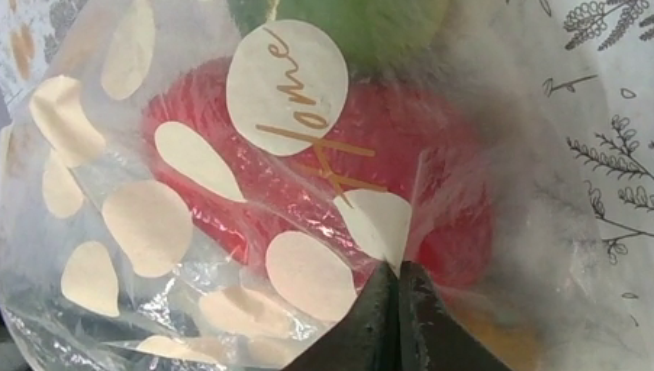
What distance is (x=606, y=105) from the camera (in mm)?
167

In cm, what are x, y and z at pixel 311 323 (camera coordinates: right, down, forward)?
(-0.4, 3.6, 16.3)

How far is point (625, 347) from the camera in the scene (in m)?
0.182

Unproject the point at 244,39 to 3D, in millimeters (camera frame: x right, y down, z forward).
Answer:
(-20, -35, 157)

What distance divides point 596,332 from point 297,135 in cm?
11.2

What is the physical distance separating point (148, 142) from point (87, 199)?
30 millimetres

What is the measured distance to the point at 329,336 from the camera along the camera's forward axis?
3.88 inches

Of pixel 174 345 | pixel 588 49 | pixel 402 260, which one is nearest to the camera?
pixel 402 260

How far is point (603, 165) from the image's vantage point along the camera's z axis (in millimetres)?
172

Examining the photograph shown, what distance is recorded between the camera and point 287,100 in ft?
0.510

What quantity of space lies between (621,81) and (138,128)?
0.430ft

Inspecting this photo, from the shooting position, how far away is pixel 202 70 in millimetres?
162

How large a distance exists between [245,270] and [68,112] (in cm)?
7.0

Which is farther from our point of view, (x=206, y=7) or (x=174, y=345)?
(x=174, y=345)

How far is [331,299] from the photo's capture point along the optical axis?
158 millimetres

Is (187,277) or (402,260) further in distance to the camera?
(187,277)

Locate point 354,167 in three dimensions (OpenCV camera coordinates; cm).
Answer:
(0.7, -0.4, 15.4)

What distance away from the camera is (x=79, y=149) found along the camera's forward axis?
18.8 cm

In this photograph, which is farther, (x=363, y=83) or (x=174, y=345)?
(x=174, y=345)

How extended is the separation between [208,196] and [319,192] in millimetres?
33

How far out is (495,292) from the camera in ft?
0.629

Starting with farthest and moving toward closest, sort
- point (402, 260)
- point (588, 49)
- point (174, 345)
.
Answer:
point (174, 345) → point (588, 49) → point (402, 260)

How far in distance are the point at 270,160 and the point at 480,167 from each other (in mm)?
60
